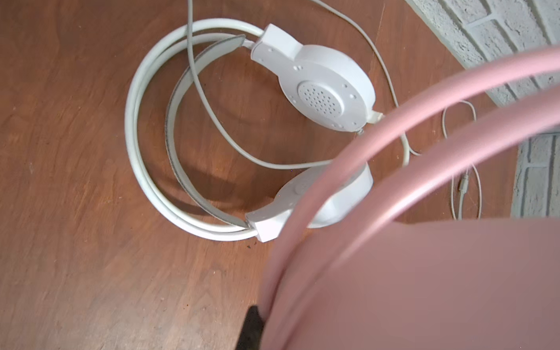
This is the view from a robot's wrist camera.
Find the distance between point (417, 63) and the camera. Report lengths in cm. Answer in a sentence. The distance between the lens and point (417, 63) is 45.9 cm.
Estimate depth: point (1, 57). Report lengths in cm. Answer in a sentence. The distance between the lens and point (1, 57) is 17.5 cm.
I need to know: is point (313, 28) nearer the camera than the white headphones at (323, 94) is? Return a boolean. false
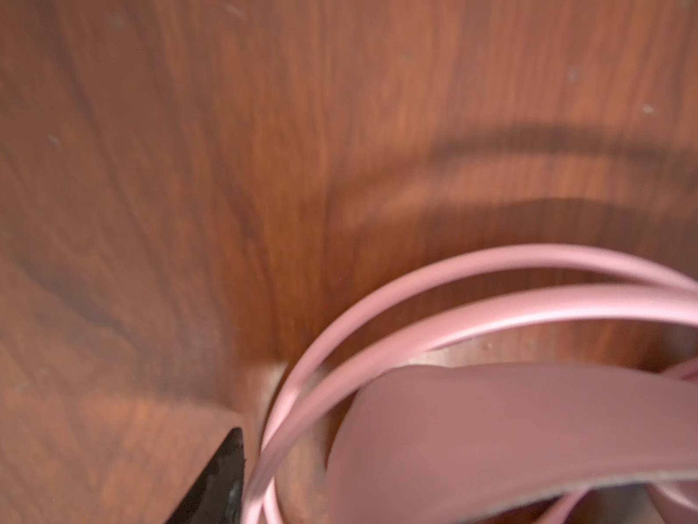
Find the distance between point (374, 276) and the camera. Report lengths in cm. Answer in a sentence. The distance between the lens and point (374, 276) is 9.4 cm.
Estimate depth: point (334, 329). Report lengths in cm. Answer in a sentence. The distance between the lens and point (334, 329) is 9.1 cm.
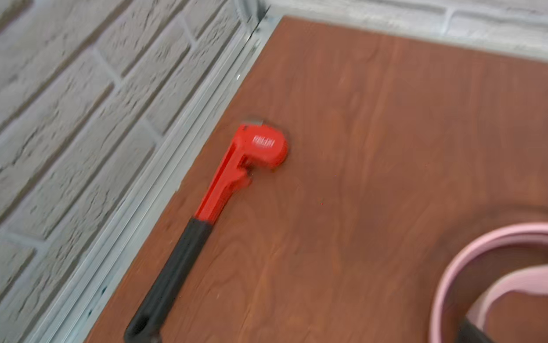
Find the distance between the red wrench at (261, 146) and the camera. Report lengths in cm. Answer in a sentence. The distance between the lens and the red wrench at (261, 146) is 31.4 cm.
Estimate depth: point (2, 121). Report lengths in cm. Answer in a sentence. The distance between the lens and point (2, 121) is 25.6 cm.
